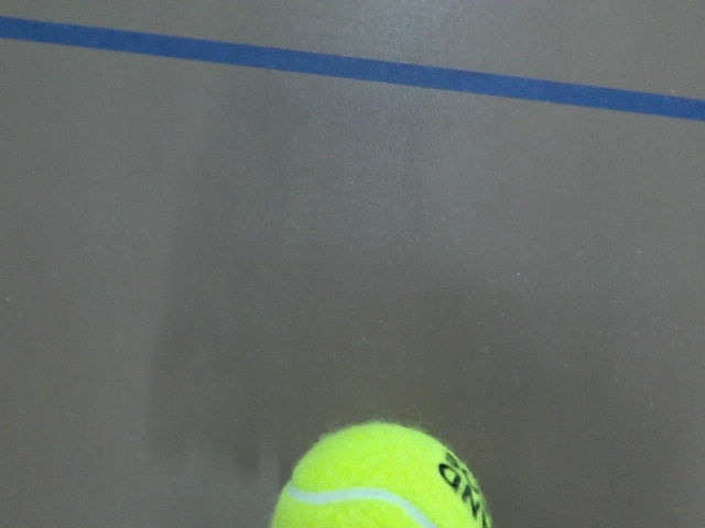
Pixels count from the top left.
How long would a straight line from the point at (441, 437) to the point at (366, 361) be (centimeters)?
4.4 cm.

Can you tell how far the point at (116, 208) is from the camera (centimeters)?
22.5 cm.

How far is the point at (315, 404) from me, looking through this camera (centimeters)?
21.2 cm.

